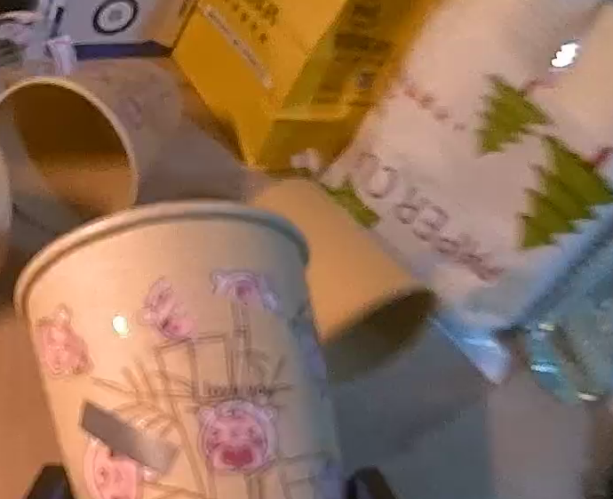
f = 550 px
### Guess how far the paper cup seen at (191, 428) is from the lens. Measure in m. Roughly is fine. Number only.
0.09

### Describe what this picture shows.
A paper cup decorated with pink cartoon pigs is in the foreground, with other cups lying on their sides behind it, near a yellow box, a white plastic package printed with trees and a clear bluish object at the right.

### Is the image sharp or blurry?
The image is somewhat blurry, with soft edges and smeared details.

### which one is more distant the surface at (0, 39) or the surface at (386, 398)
surface at (386, 398)

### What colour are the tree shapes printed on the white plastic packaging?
The tree shapes are green.

